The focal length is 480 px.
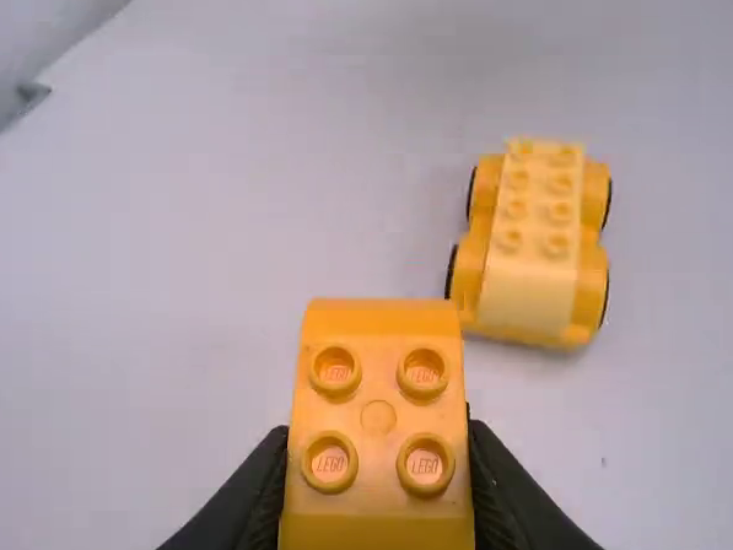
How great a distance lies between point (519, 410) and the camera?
0.586ft

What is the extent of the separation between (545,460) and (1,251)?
296 mm

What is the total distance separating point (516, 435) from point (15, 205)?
30.8 centimetres

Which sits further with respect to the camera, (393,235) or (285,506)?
(393,235)

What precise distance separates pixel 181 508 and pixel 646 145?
274 millimetres

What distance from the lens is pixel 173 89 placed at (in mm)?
341

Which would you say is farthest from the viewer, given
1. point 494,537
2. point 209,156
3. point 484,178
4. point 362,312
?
point 209,156

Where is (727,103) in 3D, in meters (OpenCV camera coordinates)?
(0.198, -0.094, 0.256)

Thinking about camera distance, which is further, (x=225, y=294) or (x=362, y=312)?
(x=225, y=294)

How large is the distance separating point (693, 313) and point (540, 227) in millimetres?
77

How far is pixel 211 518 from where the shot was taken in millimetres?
61

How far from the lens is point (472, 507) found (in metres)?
0.079

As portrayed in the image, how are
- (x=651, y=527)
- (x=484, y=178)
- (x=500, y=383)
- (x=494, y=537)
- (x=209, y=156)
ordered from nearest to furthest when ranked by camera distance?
(x=494, y=537)
(x=651, y=527)
(x=500, y=383)
(x=484, y=178)
(x=209, y=156)

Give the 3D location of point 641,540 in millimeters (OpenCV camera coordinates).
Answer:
(88, 85, 150)

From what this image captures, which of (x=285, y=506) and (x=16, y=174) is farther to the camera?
(x=16, y=174)

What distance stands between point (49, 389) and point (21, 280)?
7.5cm

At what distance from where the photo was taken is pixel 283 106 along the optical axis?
0.310 metres

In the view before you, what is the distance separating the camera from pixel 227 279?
0.768 feet

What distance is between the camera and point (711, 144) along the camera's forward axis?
24.1 centimetres

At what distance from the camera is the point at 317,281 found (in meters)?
0.226

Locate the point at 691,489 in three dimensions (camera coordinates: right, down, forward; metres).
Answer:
(0.108, 0.071, 0.156)

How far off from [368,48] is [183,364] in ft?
0.813

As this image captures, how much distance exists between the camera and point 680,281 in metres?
0.200
